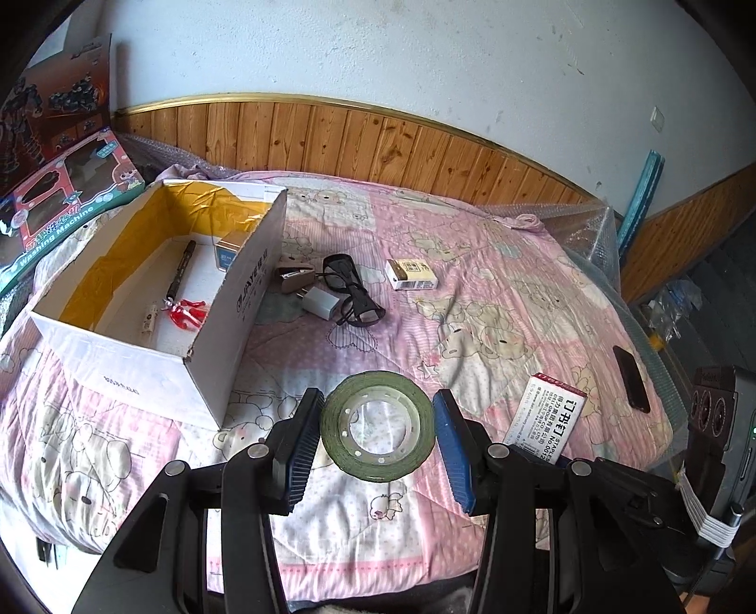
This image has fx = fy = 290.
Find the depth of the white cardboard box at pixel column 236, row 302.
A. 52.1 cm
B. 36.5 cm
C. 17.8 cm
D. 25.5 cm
D. 25.5 cm
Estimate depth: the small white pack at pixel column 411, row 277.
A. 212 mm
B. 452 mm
B. 452 mm
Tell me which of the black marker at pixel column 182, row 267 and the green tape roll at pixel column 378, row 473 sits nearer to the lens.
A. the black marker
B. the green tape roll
B. the green tape roll
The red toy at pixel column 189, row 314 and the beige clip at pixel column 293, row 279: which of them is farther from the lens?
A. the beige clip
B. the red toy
A. the beige clip
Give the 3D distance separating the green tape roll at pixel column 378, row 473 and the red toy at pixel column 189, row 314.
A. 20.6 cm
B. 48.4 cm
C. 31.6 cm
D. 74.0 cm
C. 31.6 cm
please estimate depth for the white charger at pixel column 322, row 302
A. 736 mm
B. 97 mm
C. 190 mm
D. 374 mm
D. 374 mm
